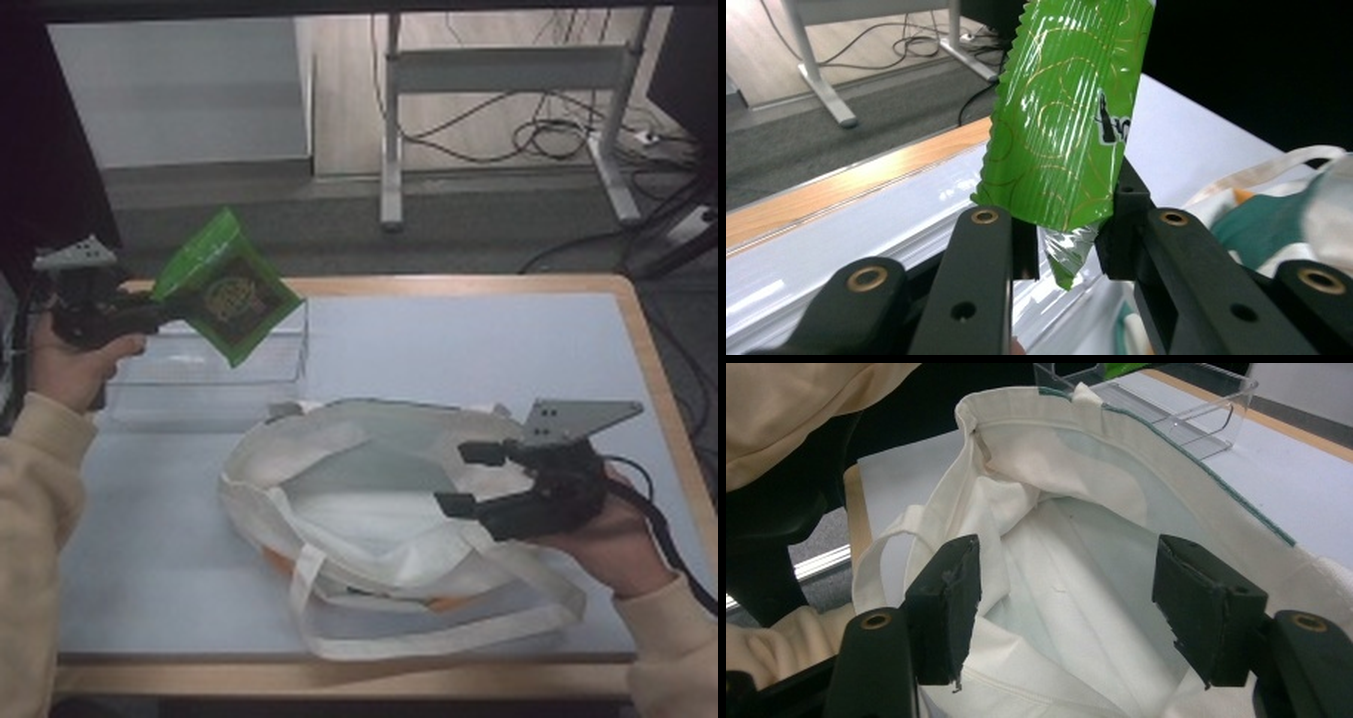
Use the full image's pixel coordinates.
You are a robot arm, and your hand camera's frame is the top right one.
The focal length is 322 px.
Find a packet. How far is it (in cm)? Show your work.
Pixel: (1066, 118)
Endpoints: (991, 116), (1124, 148)
Span in the image = sqrt((1124 - 991)^2 + (148 - 116)^2) = 137 px
Real span: about 3.9 cm
Distance from the camera = focal length * real span / span in the image = 322 * 3.9 / 137 = 9.2 cm
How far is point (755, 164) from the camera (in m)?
1.10
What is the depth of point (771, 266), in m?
0.26
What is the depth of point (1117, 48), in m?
0.09
